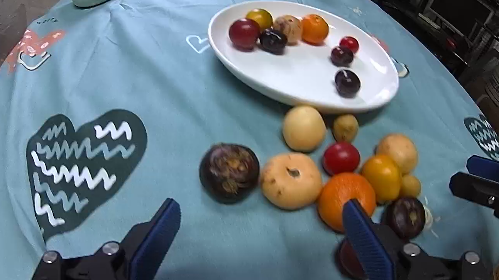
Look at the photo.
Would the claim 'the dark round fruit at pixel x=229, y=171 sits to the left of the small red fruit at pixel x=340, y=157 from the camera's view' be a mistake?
no
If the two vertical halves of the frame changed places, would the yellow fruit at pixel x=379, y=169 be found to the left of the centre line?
yes
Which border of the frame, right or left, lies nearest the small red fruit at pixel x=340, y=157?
right
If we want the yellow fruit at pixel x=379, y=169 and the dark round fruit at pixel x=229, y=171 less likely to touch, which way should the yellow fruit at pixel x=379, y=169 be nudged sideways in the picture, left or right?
right
